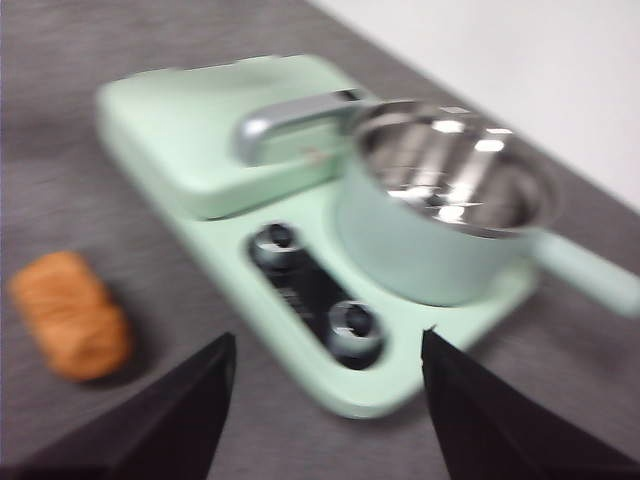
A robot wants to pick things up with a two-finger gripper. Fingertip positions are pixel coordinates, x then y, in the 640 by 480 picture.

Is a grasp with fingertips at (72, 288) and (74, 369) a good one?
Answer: No

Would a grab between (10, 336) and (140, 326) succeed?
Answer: Yes

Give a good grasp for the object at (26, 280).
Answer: [[20, 352], [120, 304]]

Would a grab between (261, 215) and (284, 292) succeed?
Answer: Yes

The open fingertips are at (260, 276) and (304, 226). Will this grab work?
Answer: No

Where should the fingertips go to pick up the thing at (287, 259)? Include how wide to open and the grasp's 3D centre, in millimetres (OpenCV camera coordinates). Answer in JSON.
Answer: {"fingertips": [[266, 216], [295, 288]], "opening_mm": 73, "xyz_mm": [-36, 9, 341]}

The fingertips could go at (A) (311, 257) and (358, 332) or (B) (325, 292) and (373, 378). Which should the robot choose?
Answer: B

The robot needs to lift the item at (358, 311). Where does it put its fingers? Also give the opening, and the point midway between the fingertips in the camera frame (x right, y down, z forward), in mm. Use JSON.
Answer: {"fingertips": [[315, 312], [390, 354]], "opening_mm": 58, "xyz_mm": [16, 64, 306]}

